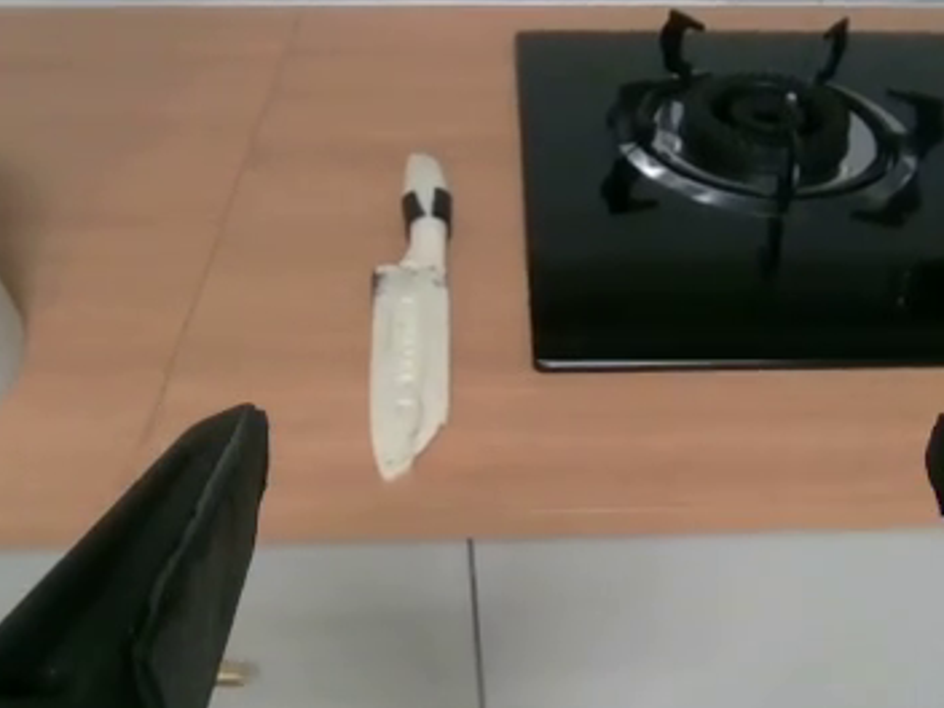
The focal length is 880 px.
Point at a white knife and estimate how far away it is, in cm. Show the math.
Location: (411, 285)
Edge pixels: (374, 316), (450, 317)
Apparent span = √((450 − 374)² + (317 − 316)²) = 76 px
True span ≈ 4.2 cm
Depth = focal length × true span / apparent span = 880 × 4.2 / 76 = 48.6 cm
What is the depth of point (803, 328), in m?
0.510
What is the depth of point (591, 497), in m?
0.431
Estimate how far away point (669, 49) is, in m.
0.690
